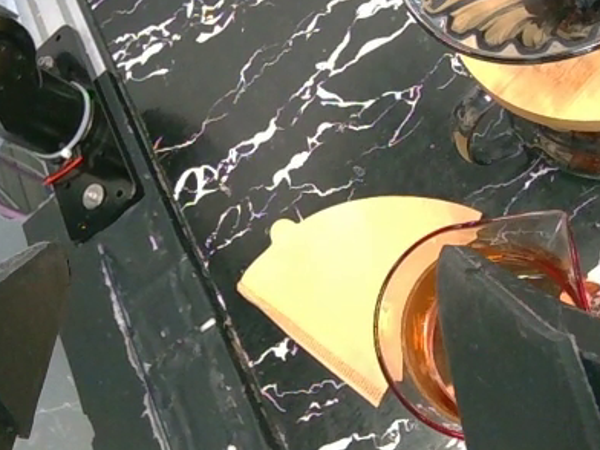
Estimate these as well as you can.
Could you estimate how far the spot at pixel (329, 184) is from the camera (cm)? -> It's about 41.0 cm away.
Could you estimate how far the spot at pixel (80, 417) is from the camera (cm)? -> It's about 45.7 cm away.
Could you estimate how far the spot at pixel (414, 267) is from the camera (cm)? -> It's about 24.1 cm away.
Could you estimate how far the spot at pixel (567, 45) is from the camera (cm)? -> It's about 19.5 cm away.
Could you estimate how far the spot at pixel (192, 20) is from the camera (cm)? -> It's about 50.0 cm away.
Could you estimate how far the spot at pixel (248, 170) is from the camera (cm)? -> It's about 44.0 cm away.
